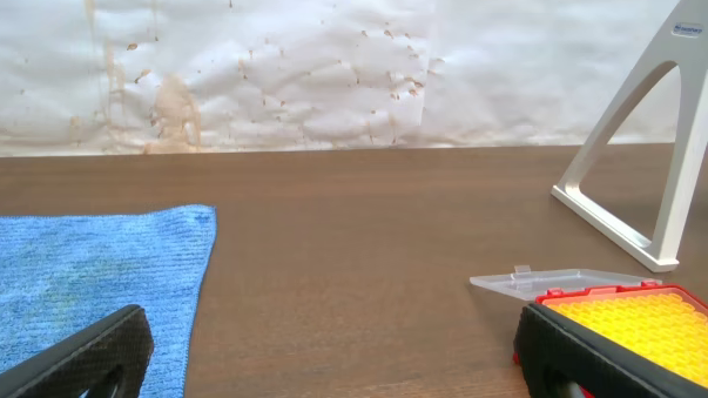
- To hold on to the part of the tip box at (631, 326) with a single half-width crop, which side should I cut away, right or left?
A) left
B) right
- A
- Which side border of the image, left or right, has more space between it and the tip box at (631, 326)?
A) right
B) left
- B
